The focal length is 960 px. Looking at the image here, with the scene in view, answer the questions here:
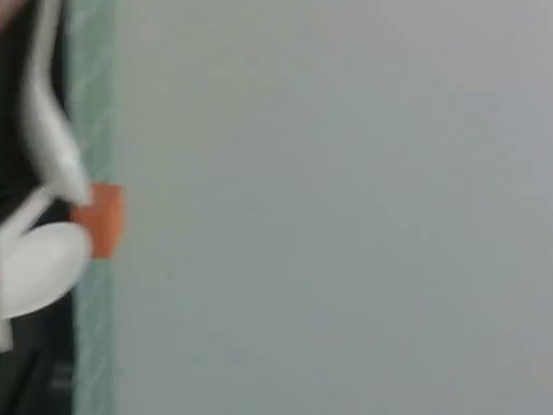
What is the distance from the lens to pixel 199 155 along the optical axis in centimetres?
67.5

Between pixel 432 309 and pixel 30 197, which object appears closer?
pixel 30 197

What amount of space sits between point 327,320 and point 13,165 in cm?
29.7

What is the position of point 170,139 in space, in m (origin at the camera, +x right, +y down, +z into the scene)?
(-0.073, -0.046, 0.674)

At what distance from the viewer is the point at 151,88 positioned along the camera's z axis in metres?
0.660

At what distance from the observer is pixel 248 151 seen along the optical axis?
0.669 m

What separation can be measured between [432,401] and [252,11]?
1.079 feet

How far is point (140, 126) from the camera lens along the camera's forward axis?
672 mm

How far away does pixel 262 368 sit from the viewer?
745mm

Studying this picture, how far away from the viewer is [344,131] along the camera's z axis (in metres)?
0.652

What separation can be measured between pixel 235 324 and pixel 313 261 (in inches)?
3.25

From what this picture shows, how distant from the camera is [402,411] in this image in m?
0.746

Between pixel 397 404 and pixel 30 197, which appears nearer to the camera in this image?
pixel 30 197

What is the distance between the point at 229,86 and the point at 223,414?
0.273m

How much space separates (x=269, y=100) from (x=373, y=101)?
0.070 metres

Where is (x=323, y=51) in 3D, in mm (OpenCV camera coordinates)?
(31, -101, 630)

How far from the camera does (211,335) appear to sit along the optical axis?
2.416 feet

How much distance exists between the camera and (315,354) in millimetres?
733

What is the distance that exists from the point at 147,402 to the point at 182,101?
0.257 m

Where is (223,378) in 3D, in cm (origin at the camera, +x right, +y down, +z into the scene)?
(-4.2, 13.5, 75.3)
